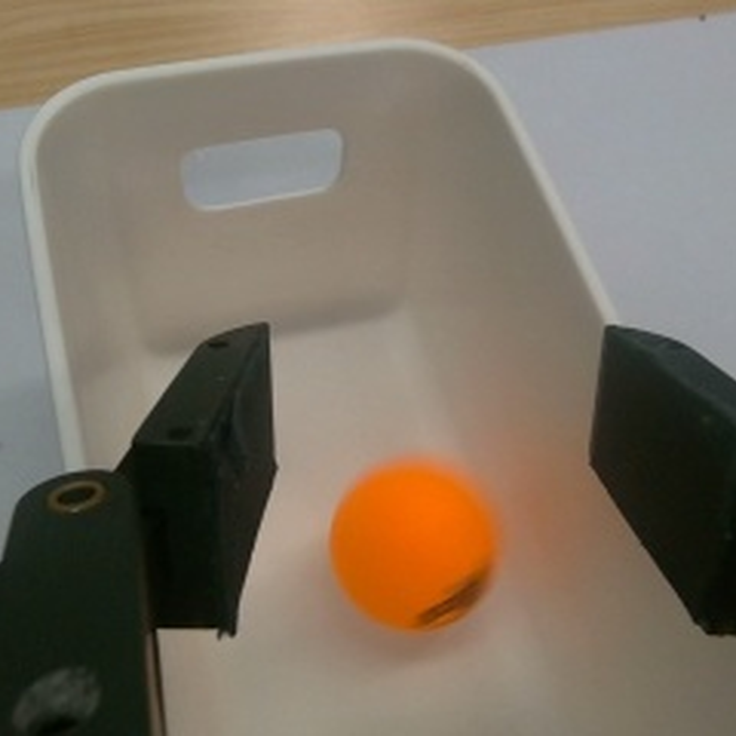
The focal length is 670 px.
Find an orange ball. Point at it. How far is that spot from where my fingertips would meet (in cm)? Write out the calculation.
Where the fingertips would meet: at (427, 380), depth: about 11.2 cm
Orange ball: at (415, 535), depth: about 17.0 cm
Forward = object depth - fingertip depth = 17.0 - 11.2 = 5.8 cm
Right of the fingertips: about 0.2 cm
Down from the fingertips: about 4.1 cm
Straight-line distance = sqrt(forward^2 + right^2 + down^2) = sqrt(5.8^2 + 0.2^2 + 4.1^2) = 7.1 cm
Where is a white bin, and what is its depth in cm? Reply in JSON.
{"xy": [415, 274], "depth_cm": 20.7}
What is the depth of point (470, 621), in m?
0.187
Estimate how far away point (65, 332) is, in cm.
11.0
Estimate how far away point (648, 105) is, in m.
0.289
